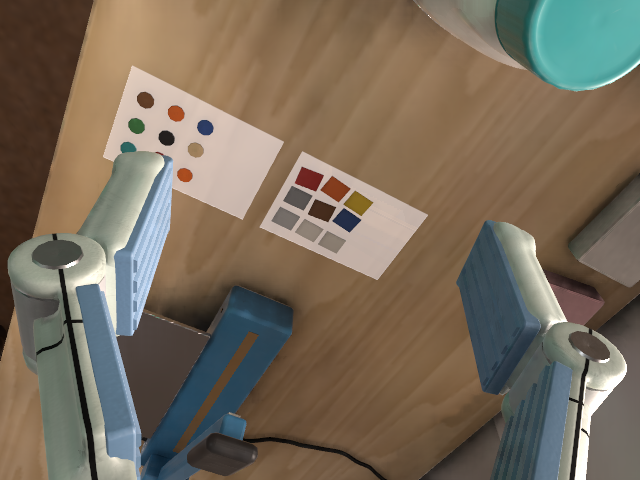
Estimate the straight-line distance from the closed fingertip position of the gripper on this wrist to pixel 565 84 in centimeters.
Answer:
11.6

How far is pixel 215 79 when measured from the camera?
0.44 meters

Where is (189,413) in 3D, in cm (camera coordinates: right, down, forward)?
(-16.8, 22.3, 62.8)

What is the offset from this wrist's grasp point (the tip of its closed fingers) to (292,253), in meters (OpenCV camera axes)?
(-0.032, 0.015, 0.420)

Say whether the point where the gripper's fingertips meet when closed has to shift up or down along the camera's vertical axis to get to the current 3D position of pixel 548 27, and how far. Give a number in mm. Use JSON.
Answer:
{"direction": "up", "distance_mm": 73}

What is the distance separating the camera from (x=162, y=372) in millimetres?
585

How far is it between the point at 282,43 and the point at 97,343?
39.8 cm

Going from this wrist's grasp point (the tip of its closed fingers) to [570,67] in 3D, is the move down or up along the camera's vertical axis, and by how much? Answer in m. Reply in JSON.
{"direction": "up", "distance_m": 0.062}

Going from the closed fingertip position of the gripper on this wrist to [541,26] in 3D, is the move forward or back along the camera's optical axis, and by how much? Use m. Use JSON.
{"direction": "forward", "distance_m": 0.040}

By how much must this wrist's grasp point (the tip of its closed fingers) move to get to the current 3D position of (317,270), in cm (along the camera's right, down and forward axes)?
(-0.4, 3.5, 43.3)

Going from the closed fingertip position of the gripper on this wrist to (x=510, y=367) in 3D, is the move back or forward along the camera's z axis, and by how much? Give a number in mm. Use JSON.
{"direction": "back", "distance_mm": 23}

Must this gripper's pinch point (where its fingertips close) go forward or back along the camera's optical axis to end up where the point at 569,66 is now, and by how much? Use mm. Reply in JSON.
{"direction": "forward", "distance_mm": 47}

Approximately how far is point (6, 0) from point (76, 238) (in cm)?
146.1

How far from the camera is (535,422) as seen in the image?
3.13 inches

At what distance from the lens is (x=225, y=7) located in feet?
1.34

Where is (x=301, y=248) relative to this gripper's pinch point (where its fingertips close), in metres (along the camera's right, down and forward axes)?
(-0.022, 0.009, 0.416)

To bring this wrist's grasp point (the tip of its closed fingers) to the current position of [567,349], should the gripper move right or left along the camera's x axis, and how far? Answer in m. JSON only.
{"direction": "right", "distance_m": 0.045}

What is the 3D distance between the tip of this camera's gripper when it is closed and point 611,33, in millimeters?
128

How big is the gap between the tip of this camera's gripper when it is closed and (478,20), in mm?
147
